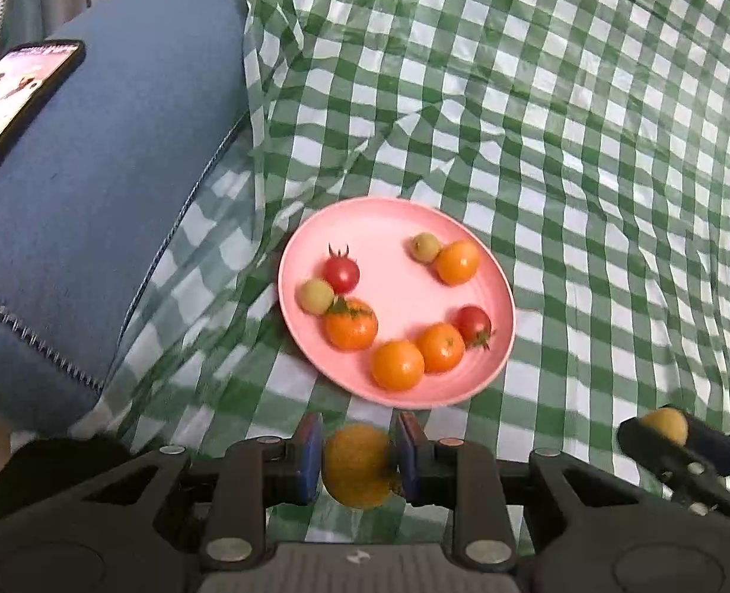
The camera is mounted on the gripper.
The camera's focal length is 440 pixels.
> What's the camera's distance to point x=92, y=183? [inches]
8.5 in
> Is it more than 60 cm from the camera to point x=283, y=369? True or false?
false
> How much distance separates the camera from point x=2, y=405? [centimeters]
15.9 cm
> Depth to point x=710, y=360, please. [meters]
0.407 m
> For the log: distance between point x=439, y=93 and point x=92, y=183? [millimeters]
459 mm
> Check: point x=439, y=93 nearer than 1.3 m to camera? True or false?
true
